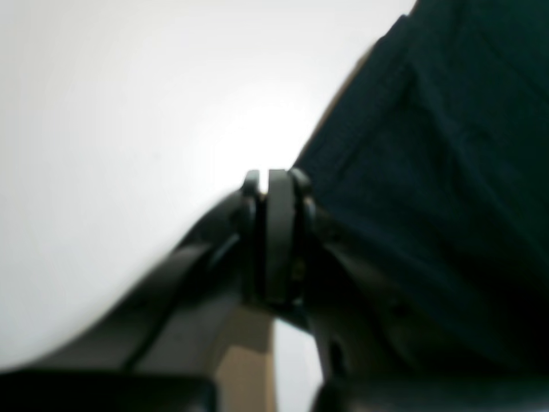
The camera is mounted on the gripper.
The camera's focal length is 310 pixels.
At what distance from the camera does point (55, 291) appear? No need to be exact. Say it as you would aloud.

Eleven centimetres.

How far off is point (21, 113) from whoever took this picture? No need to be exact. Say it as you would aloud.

Twelve centimetres.

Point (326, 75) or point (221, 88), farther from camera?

Point (326, 75).

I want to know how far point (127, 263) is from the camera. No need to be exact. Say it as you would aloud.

Eleven centimetres.

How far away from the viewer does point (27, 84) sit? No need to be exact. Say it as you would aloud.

Twelve centimetres.

